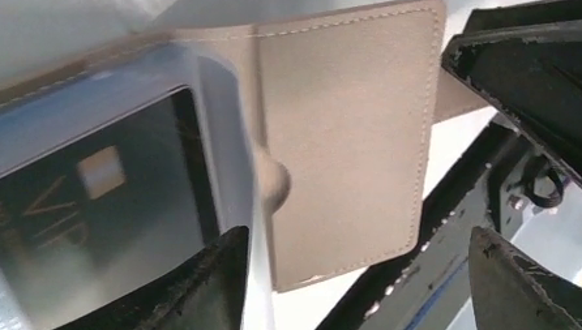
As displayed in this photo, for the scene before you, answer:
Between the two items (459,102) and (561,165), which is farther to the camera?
(459,102)

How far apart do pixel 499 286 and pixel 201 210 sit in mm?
84

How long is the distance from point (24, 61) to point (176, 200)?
0.156 ft

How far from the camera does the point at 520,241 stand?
0.45 meters

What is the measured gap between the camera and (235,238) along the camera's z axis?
0.440 ft

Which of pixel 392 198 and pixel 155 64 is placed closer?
pixel 155 64

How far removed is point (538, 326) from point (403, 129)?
10.6 centimetres

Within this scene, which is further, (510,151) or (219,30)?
(510,151)

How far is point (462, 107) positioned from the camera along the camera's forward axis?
21.6 cm

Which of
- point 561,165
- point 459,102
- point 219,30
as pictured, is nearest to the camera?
point 219,30

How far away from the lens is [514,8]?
0.690 feet

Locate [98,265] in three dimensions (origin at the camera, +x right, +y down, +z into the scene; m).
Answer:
(-0.046, 0.024, 0.141)

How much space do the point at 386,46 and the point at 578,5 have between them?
3.55 inches

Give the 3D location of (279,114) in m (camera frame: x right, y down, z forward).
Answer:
(-0.003, -0.015, 0.166)

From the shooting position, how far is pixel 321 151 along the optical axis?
0.582 feet

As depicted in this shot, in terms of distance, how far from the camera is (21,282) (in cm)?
13.0

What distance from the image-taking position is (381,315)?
0.31m

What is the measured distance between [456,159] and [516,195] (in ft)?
0.24

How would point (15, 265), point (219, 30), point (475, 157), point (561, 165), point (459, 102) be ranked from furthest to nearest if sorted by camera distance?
1. point (475, 157)
2. point (459, 102)
3. point (561, 165)
4. point (219, 30)
5. point (15, 265)

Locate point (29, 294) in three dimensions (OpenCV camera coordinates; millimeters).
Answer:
(-58, 29, 133)

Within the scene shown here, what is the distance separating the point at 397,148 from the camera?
0.608 feet

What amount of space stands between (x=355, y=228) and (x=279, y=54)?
2.94 inches

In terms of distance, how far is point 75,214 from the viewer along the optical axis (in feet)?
0.43
